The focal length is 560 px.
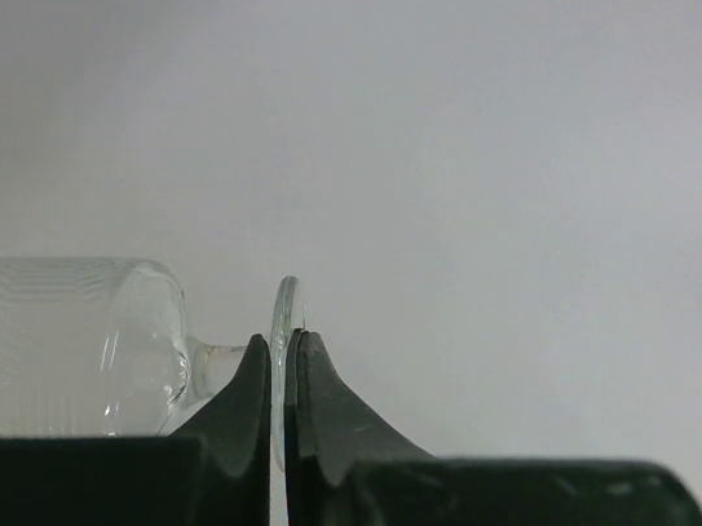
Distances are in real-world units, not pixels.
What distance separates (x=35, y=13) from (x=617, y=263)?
420mm

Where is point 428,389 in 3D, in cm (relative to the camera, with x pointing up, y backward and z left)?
(-10.6, -47.2, -6.3)

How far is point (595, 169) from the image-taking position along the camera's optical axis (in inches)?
15.72

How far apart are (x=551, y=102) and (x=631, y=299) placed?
189mm

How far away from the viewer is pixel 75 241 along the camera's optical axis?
1.098 ft

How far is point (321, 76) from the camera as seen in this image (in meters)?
0.32

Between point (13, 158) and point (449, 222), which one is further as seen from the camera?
point (449, 222)

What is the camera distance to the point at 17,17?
10.57 inches

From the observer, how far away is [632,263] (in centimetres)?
44.7

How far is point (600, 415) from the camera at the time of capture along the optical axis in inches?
21.10

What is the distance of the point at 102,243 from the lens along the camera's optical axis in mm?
340

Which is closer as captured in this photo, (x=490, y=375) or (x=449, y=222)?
(x=449, y=222)

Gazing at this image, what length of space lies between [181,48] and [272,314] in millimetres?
188

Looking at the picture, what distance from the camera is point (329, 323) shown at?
1.358ft

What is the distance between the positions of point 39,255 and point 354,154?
0.686 feet

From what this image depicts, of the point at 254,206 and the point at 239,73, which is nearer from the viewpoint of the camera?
the point at 239,73

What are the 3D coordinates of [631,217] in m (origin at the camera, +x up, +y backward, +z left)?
(0.032, -0.426, -0.201)

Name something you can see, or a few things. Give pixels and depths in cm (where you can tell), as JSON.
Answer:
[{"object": "plain grey wall", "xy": [510, 155], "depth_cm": 37.9}, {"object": "wine glass", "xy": [23, 349]}]
